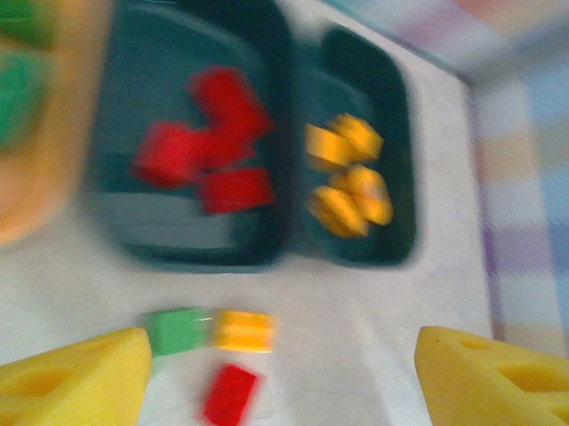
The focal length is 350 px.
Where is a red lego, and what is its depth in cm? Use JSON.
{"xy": [234, 386], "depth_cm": 27.7}
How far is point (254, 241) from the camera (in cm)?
31.0
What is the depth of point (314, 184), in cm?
38.3
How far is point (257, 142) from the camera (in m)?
0.33
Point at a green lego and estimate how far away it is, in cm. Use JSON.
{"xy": [22, 70], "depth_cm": 21.5}
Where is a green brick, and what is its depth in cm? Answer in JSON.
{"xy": [176, 332], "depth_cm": 26.3}
